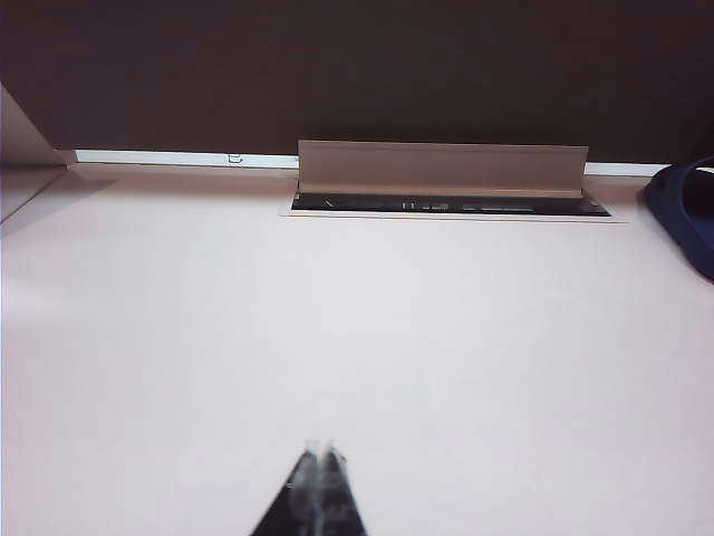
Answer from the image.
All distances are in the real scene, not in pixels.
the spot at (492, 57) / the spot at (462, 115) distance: 7.6 cm
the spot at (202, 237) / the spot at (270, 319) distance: 16.7 cm
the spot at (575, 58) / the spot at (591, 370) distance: 41.3 cm
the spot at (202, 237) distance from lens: 51.6 cm
